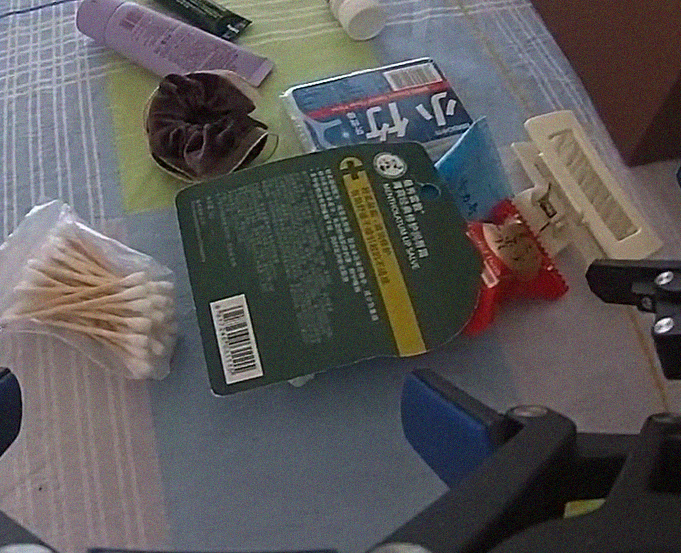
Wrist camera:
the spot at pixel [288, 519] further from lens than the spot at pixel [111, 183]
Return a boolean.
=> False
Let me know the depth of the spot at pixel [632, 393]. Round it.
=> It's 11 inches away.
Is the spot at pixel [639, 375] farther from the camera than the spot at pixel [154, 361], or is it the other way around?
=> My answer is the spot at pixel [639, 375].
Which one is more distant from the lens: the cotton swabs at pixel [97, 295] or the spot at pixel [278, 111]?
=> It's the spot at pixel [278, 111].
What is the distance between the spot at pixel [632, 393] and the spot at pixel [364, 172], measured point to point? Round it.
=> They're about 6 inches apart.
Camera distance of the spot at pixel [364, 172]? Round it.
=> Looks like 10 inches.
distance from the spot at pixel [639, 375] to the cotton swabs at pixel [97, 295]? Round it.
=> roughly 9 inches
